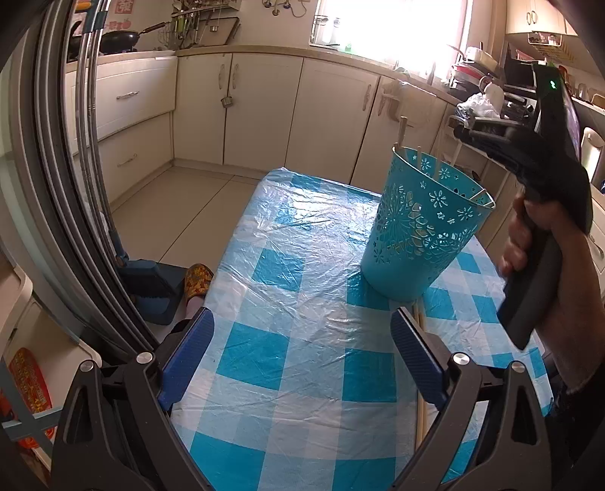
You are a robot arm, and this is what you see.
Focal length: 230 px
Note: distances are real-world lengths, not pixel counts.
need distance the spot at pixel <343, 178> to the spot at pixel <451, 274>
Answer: approximately 39.1 in
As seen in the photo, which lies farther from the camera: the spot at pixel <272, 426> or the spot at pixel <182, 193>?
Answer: the spot at pixel <182, 193>
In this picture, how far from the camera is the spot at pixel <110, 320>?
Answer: approximately 11.4 in
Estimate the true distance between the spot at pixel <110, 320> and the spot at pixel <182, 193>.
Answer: approximately 38.2 in
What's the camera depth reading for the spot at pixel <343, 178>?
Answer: approximately 48.4 in
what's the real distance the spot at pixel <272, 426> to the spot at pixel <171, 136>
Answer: approximately 59.5 in
